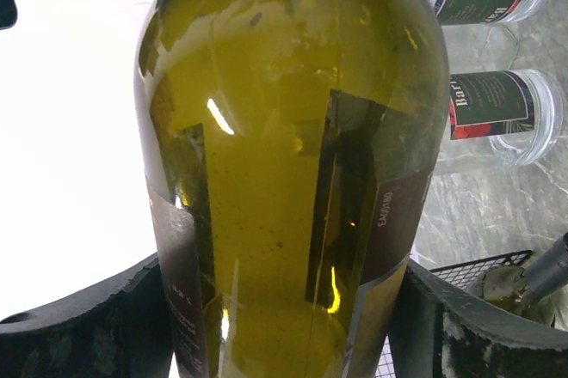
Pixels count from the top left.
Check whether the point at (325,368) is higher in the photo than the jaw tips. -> no
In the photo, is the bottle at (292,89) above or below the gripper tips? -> above
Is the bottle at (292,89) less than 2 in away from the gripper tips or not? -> no
